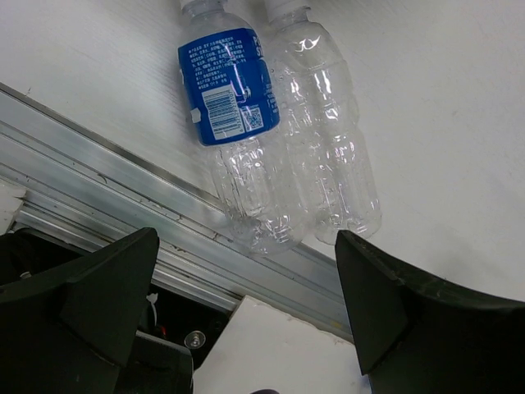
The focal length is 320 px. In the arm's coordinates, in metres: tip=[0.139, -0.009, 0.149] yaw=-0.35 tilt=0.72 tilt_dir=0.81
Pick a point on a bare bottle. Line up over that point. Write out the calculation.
Bare bottle: at (332, 148)
Going straight down, the gripper lands at: (198, 183)
Error right in the picture ≈ 0.104 m
Error up in the picture ≈ 0.030 m
Picture right, in the arm's axes = (cos(yaw), sin(yaw)) = (cos(-0.35), sin(-0.35)) = (0.939, -0.343)
Picture up, in the arm's axes = (-sin(yaw), cos(yaw)) = (0.343, 0.939)
Move = error right * picture right + error up * picture up = 0.104 * (0.939, -0.343) + 0.030 * (0.343, 0.939) = (0.108, -0.008) m
New position = tip + move = (0.139, -0.009) + (0.108, -0.008) = (0.247, -0.017) m
Length of the move = sqrt(0.108^2 + (-0.008)^2) = 0.108 m
Lined up already (within 0.02 m)? 0.108 >= 0.02, so no
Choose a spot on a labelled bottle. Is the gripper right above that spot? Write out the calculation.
Labelled bottle: at (232, 123)
Going straight down, the gripper lands at: (198, 183)
Error right in the picture ≈ 0.017 m
Error up in the picture ≈ 0.051 m
Picture right, in the arm's axes = (cos(yaw), sin(yaw)) = (cos(-0.35), sin(-0.35)) = (0.939, -0.343)
Picture up, in the arm's axes = (-sin(yaw), cos(yaw)) = (0.343, 0.939)
Move = error right * picture right + error up * picture up = 0.017 * (0.939, -0.343) + 0.051 * (0.343, 0.939) = (0.033, 0.042) m
New position = tip + move = (0.139, -0.009) + (0.033, 0.042) = (0.172, 0.033) m
Length of the move = sqrt(0.033^2 + 0.042^2) = 0.053 m
Lined up (within 0.02 m)? 0.053 >= 0.02, so no
